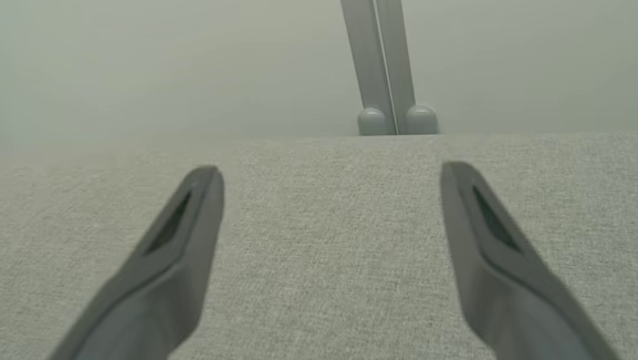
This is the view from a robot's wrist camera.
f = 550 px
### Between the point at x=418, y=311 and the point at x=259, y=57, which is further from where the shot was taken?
the point at x=259, y=57

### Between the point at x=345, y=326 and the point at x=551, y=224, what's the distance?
11.9 centimeters

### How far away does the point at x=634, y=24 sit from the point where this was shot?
56.0 centimeters

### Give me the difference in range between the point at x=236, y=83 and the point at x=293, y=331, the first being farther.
52.2 centimeters

